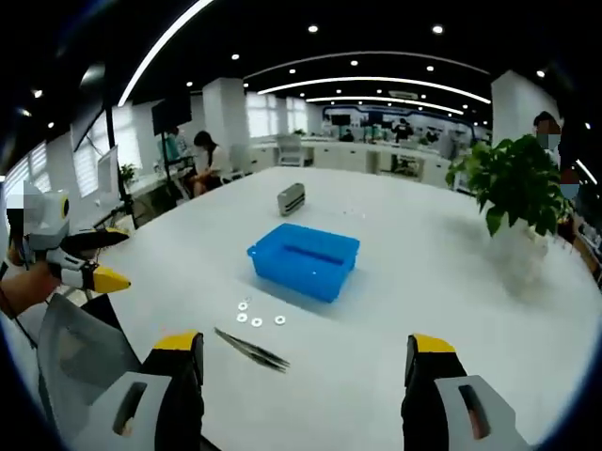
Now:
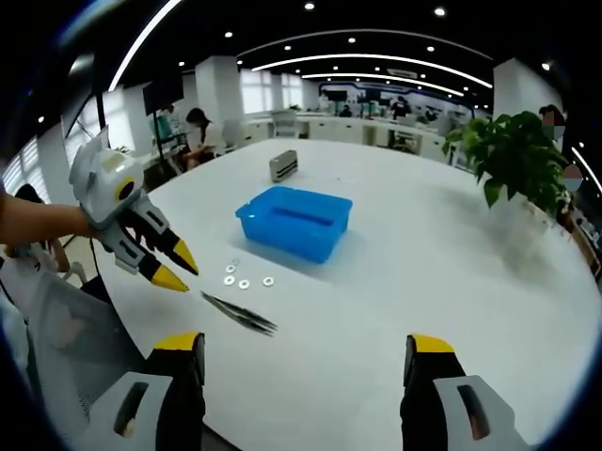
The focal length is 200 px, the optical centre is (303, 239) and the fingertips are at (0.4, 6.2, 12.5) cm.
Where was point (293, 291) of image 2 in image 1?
[304, 330]
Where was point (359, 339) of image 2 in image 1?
[366, 371]
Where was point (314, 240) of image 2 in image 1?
[323, 279]
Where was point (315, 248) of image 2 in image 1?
[324, 288]
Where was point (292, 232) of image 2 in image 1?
[301, 272]
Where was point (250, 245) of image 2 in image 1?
[262, 283]
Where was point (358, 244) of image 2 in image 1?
[366, 280]
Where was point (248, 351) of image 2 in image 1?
[262, 386]
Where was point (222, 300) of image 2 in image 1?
[235, 337]
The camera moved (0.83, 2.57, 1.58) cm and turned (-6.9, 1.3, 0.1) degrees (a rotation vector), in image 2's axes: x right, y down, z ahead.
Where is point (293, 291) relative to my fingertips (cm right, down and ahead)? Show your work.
Match in image 1: (304, 330)
Lens distortion: too large to triangulate
Estimated depth ≈ 25.4 cm
Right of the camera ≈ -1.2 cm
Down from the camera ≈ 6.8 cm
Offset = (right, down, depth) - fingertips = (-1.2, 6.8, 25.4) - (0.4, 6.2, 12.5) = (-1.6, 0.6, 12.9) cm
Is that point where the fingertips would close? no
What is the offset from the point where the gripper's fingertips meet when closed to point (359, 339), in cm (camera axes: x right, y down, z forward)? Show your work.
Match in image 1: (366, 371)
Lens distortion: too large to triangulate
Estimated depth ≈ 19.6 cm
Right of the camera ≈ 6.3 cm
Down from the camera ≈ 11.1 cm
Offset = (right, down, depth) - fingertips = (6.3, 11.1, 19.6) - (0.4, 6.2, 12.5) = (5.9, 4.9, 7.1) cm
Is that point where the fingertips would close? no
